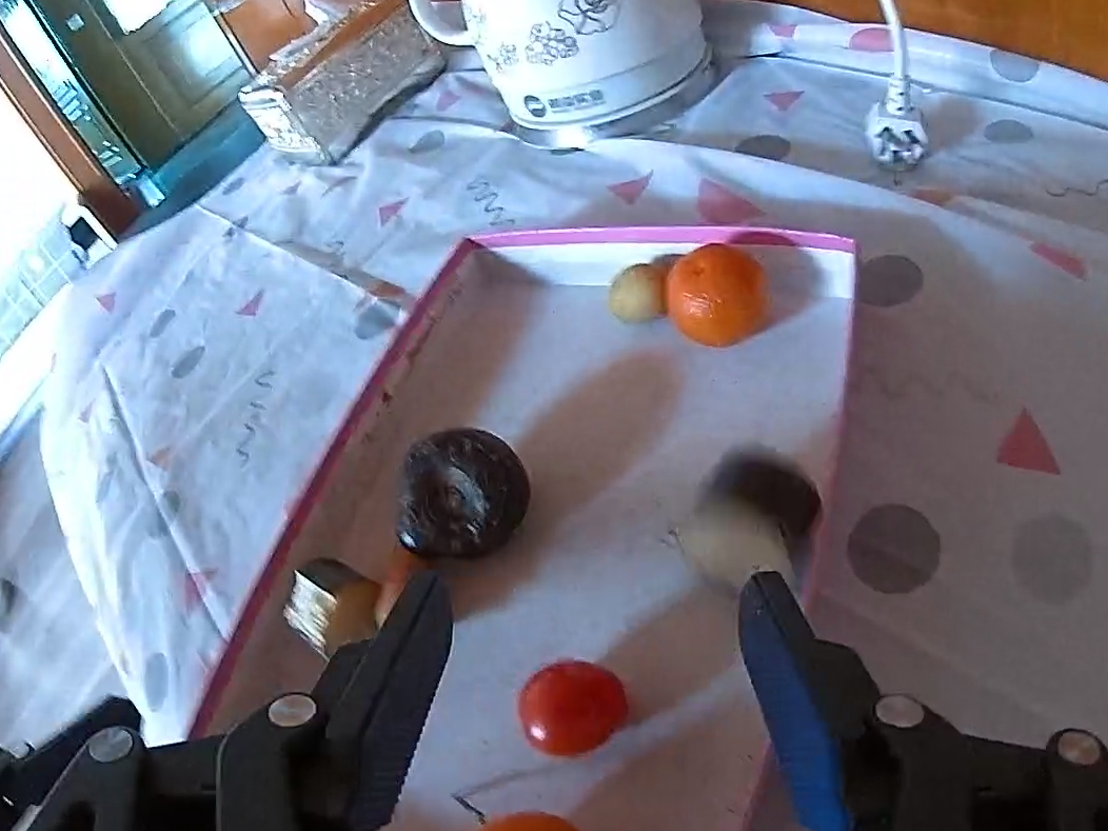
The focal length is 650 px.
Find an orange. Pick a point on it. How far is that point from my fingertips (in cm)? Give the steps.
Where the fingertips would meet: at (599, 591), depth: about 12.9 cm
Orange: at (715, 288), depth: about 23.1 cm
Ahead = object depth - fingertip depth = 23.1 - 12.9 = 10.2 cm
Right of the fingertips: about 4.3 cm
Down from the fingertips: about -8.2 cm
Straight-line distance = sqrt(ahead^2 + right^2 + down^2) = sqrt(10.2^2 + 4.3^2 + (-8.2)^2) = 13.8 cm
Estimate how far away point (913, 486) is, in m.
0.197
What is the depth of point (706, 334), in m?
0.241
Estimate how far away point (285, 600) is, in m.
0.227
